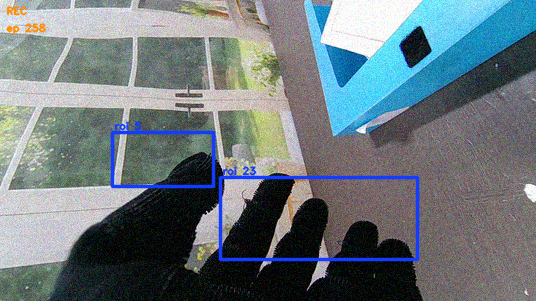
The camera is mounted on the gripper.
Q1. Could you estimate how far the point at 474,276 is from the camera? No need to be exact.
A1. 206 millimetres

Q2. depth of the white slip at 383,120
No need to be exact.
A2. 282 millimetres

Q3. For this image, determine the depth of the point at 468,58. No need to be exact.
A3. 176 millimetres

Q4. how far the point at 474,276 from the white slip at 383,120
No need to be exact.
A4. 179 millimetres

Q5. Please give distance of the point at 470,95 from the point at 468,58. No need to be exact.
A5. 38 millimetres

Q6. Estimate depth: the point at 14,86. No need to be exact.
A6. 471 millimetres

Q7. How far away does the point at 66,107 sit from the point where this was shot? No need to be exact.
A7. 486 millimetres

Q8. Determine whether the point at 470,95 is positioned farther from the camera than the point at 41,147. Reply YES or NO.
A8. NO

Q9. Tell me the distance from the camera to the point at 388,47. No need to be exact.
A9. 210 millimetres

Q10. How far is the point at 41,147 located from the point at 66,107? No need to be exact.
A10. 101 millimetres

